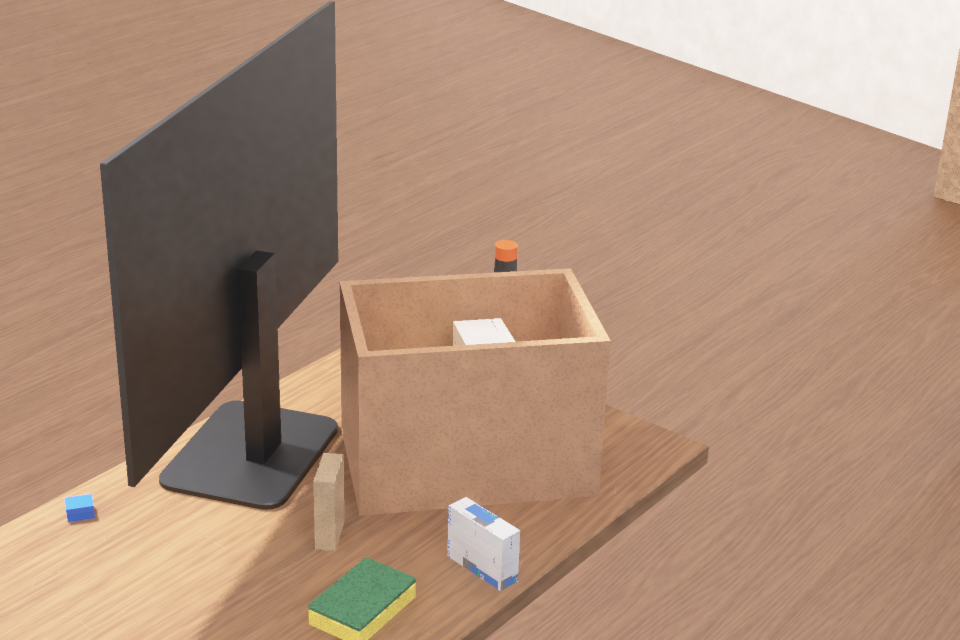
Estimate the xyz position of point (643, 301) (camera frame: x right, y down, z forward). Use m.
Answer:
(0.422, -0.048, 4.055)

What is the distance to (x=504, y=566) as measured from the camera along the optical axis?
177.3cm

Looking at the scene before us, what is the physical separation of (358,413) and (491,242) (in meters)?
2.530

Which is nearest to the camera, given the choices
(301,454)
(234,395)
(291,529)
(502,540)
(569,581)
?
(502,540)

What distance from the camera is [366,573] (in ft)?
5.785

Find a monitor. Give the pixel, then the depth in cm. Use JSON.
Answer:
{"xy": [225, 269], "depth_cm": 184.1}

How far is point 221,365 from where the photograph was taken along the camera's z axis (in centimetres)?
187.4

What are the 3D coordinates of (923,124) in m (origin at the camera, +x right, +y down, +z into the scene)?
(1.443, -0.636, 5.117)

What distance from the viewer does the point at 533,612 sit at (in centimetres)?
290.3

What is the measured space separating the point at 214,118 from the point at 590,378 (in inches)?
21.10

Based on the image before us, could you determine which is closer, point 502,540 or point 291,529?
point 502,540

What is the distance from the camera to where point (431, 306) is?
79.16 inches

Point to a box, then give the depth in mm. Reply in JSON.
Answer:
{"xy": [329, 501], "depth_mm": 1813}

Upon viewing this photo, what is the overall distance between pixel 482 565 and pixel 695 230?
2.789 meters

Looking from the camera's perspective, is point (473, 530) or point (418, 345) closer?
point (473, 530)

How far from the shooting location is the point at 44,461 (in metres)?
3.306

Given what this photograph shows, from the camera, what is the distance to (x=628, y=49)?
5938mm

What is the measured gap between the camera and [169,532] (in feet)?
6.132

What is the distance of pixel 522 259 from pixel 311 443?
2272 mm
